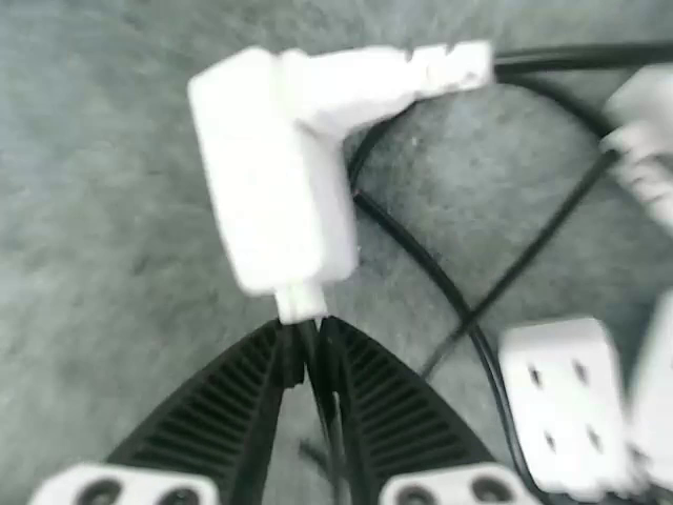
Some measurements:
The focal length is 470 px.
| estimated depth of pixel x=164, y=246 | 15.4 centimetres |
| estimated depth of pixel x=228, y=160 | 10.0 centimetres |
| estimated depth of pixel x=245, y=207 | 10.2 centimetres |
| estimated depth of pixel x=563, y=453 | 14.4 centimetres |
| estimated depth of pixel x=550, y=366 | 13.8 centimetres |
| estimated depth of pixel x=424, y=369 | 16.2 centimetres |
